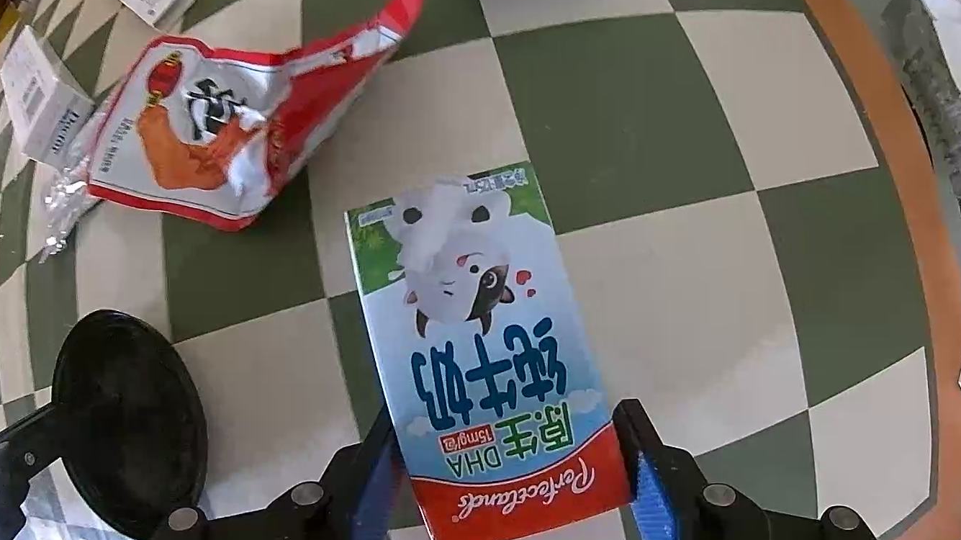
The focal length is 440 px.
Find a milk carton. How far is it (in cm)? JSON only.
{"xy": [476, 359], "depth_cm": 9.6}
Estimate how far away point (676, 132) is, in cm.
13.5
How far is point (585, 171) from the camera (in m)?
0.134
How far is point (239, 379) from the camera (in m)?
0.129
